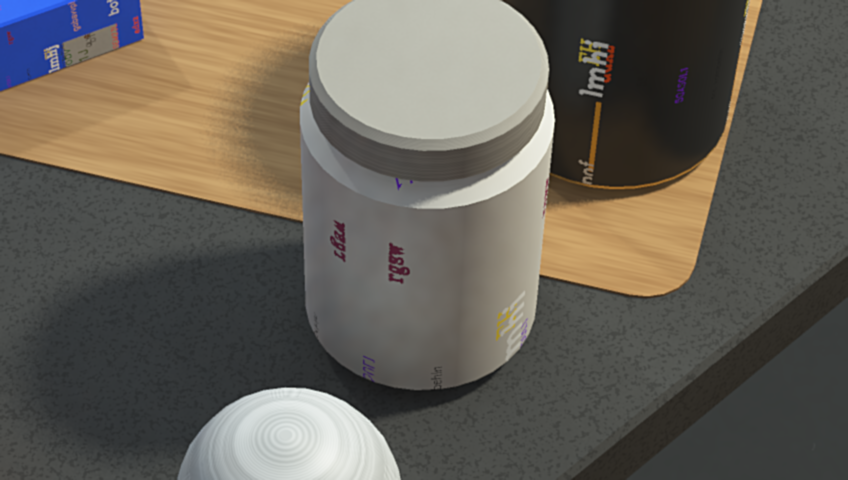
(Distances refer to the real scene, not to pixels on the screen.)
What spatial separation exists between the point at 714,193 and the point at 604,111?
2.07 inches

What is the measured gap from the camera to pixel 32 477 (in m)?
0.565

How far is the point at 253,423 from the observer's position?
0.510 metres

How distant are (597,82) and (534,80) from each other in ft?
0.257

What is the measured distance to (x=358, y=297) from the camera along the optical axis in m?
0.555

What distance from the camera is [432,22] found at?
0.536 m

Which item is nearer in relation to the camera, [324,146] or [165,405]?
[324,146]

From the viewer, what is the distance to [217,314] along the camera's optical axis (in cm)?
60.3

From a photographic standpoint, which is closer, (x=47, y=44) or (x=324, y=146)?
(x=324, y=146)

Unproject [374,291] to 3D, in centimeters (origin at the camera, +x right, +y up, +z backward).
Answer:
(-1.3, -1.3, -55.0)

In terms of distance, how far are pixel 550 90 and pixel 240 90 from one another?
0.107m

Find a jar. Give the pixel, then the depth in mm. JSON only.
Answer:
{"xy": [424, 187], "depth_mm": 521}

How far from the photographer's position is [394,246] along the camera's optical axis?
0.534 metres

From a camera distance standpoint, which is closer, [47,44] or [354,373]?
[354,373]

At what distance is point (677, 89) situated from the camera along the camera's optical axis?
603 millimetres

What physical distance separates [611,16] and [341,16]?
0.274 ft

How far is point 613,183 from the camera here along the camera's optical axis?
62.9 cm

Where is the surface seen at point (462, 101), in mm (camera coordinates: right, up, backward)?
(9, 34, -518)
